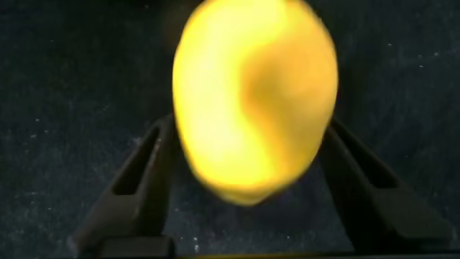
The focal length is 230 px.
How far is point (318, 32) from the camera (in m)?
0.076
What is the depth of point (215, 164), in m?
0.077
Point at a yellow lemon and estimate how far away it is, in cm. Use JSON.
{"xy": [254, 71], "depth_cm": 6.6}
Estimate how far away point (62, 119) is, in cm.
11.3
